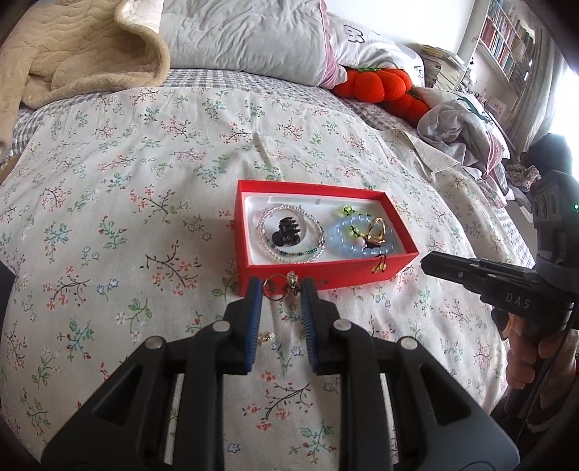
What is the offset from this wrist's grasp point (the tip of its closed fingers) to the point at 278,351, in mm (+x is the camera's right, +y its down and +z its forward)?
(-1, 69, 38)

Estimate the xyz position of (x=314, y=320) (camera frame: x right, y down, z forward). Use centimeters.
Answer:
(1.4, 3.6, 8.2)

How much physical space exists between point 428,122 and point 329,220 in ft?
2.258

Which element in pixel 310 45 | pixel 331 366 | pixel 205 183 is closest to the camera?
pixel 331 366

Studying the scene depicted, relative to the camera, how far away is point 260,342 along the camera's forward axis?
170mm

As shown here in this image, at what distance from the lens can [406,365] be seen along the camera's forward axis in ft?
0.172

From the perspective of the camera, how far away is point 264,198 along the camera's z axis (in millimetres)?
215

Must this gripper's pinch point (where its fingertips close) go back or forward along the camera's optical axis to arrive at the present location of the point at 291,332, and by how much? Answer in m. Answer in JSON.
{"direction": "forward", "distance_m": 0.052}

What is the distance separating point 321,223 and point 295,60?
60.5 cm

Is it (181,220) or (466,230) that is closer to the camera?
(181,220)

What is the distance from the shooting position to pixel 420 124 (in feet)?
2.012

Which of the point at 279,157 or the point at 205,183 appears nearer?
the point at 205,183

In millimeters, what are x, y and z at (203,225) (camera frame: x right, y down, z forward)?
(-80, -4, 224)

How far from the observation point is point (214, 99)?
0.367m

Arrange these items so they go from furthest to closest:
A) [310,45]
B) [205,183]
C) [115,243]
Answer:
[310,45], [205,183], [115,243]

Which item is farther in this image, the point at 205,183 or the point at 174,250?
the point at 205,183

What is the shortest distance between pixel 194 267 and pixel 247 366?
0.487 ft

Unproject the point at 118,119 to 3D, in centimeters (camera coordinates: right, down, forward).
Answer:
(-31.2, -21.2, 30.8)

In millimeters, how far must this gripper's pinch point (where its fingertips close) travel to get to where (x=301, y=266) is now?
34

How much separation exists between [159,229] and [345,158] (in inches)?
14.34

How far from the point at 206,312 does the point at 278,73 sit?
0.711 m

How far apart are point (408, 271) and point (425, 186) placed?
28.0 centimetres

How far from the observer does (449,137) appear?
22.17 inches

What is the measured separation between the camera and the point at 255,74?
622 millimetres

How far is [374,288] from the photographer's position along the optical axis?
0.221 m

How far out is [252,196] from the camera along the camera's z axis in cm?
21.0

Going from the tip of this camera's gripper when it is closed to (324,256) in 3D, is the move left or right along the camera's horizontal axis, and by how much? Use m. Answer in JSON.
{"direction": "right", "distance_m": 0.040}
